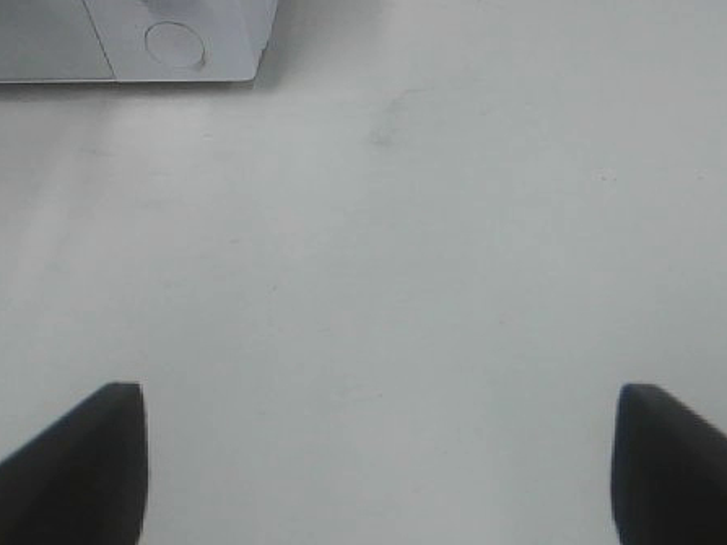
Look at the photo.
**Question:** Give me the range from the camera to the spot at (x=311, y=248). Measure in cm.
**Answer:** About 45.5 cm.

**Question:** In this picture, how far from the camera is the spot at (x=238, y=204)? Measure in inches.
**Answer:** About 18.9 in.

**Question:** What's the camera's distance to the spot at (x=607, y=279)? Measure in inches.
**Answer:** About 16.7 in.

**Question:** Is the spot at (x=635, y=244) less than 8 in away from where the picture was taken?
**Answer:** No.

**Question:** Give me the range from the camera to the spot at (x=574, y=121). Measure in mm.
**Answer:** About 499 mm.

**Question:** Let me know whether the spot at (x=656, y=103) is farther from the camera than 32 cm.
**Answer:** Yes.

